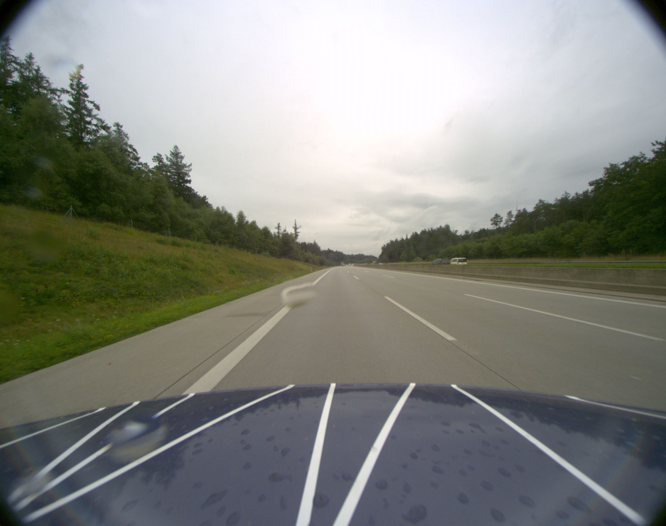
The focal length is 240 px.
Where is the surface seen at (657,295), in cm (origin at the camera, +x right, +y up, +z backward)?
(1147, -114, -827)

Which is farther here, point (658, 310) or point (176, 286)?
point (176, 286)

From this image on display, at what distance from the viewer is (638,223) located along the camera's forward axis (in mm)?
35878

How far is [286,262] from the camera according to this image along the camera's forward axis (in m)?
63.5

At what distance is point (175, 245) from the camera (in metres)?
26.4

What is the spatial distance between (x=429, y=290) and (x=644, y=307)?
23.5ft

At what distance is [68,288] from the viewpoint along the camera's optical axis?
9.26 metres

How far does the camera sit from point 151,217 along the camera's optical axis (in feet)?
107

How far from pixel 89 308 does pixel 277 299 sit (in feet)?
23.4

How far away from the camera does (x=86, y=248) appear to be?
14870mm

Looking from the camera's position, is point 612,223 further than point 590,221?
No

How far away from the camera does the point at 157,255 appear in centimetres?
1970

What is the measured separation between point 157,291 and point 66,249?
5.19m

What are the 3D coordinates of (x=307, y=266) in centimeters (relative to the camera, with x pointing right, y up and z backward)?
(-864, -131, -7823)

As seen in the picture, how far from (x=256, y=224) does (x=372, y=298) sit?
72800 millimetres

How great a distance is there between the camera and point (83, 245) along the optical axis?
13622mm

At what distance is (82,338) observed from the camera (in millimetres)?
4927

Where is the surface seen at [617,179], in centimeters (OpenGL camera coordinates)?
(5023, 1467, -4157)

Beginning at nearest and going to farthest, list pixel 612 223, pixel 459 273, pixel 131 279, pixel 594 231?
pixel 131 279
pixel 459 273
pixel 612 223
pixel 594 231

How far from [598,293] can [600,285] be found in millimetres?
497

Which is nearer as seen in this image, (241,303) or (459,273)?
(241,303)

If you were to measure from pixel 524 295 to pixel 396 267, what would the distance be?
35.3m

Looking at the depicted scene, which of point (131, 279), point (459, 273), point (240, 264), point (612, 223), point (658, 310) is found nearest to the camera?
point (658, 310)
